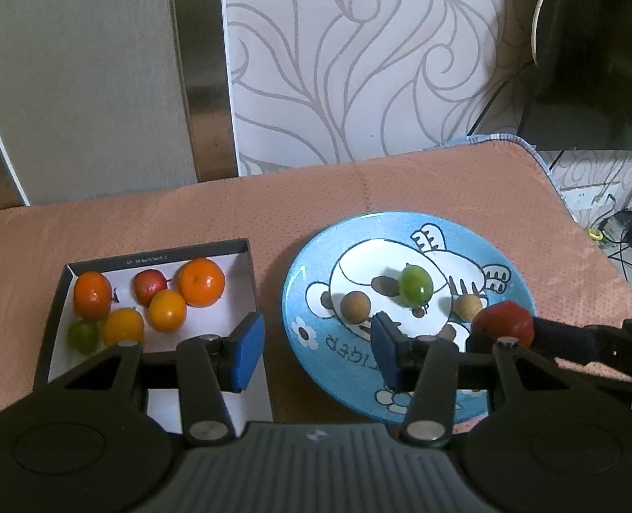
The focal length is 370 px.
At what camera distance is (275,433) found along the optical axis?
0.06 metres

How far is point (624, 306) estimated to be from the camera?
0.971 feet

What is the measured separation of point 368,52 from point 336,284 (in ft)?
1.14

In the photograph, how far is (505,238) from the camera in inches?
14.54

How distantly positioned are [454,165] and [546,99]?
22.7 cm

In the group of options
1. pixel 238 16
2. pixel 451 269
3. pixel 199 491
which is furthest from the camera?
pixel 238 16

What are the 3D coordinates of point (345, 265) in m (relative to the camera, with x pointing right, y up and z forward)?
(0.026, -0.008, 0.327)

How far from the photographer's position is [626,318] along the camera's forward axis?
0.939ft

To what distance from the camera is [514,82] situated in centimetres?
52.7

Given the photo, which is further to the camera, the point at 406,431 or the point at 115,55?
the point at 115,55

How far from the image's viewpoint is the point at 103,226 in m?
0.37

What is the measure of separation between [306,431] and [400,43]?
533mm

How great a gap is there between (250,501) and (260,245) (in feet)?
1.04

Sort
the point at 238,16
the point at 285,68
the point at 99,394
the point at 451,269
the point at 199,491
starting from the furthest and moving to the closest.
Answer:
the point at 285,68
the point at 238,16
the point at 451,269
the point at 99,394
the point at 199,491

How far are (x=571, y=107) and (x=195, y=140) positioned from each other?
0.62m

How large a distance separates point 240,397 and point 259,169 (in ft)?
1.30

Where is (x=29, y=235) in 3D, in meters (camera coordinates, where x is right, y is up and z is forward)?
(-0.361, 0.021, 0.360)

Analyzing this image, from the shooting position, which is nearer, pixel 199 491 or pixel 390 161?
pixel 199 491

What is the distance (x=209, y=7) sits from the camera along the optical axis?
0.32 meters

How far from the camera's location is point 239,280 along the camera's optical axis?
30.6cm

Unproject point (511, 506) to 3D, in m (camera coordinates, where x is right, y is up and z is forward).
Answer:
(0.029, -0.039, 0.040)

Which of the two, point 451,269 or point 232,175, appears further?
point 232,175

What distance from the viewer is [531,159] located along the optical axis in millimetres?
511
